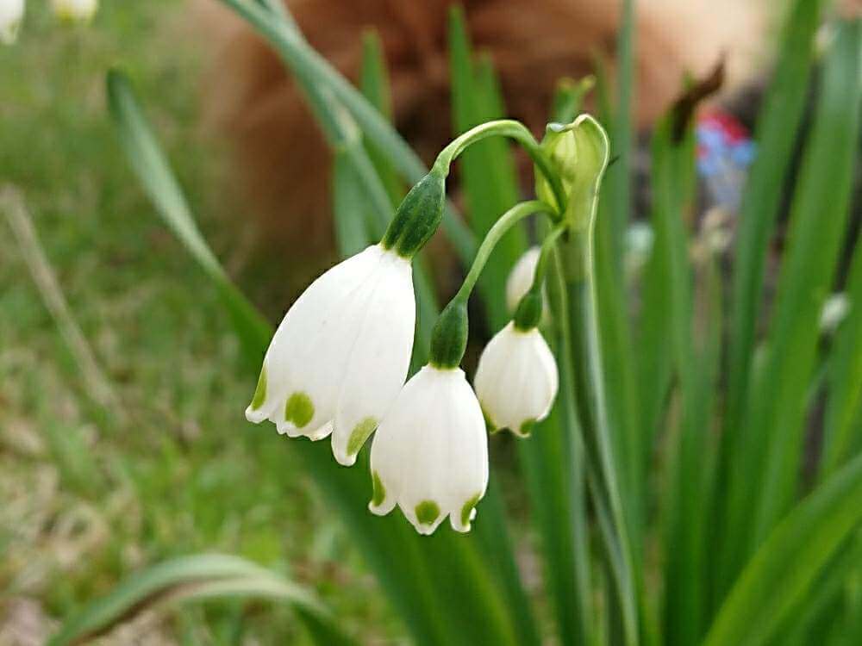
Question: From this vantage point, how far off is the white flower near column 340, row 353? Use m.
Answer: About 0.136 m from the camera.

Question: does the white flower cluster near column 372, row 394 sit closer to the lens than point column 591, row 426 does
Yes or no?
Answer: Yes

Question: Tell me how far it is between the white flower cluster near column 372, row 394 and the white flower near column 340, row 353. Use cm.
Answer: Best guess: 0.4 cm.

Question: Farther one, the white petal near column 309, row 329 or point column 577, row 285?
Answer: Point column 577, row 285 lies farther out.

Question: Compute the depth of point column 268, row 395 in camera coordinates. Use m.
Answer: The camera is 0.140 m from point column 268, row 395.

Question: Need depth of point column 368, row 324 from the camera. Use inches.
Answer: Point column 368, row 324 sits about 5.4 in away.

